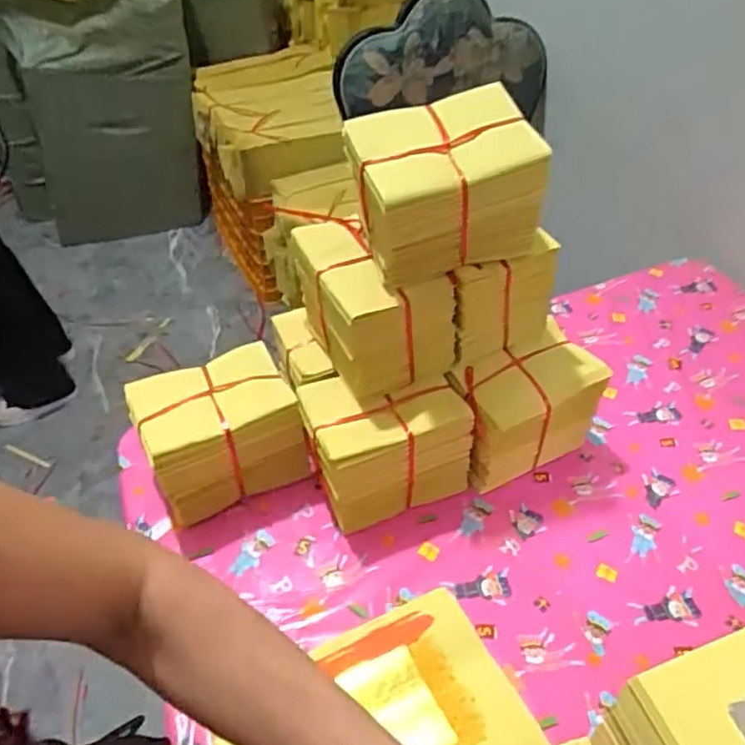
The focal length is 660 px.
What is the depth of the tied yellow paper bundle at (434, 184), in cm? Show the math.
Endpoints: (360, 205), (552, 156)
Physical span ~ 19.9 cm
Span in the image = sqrt((552 - 360)**2 + (205 - 156)**2) = 198 px
Depth = focal length * physical span / span in the image = 660 * 19.9 / 198 = 66.3 cm
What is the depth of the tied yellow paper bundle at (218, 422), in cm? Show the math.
Endpoints: (147, 458), (297, 400)
Physical span ~ 18.8 cm
Span in the image = sqrt((297 - 147)**2 + (458 - 400)**2) = 161 px
Depth = focal length * physical span / span in the image = 660 * 18.8 / 161 = 77.1 cm
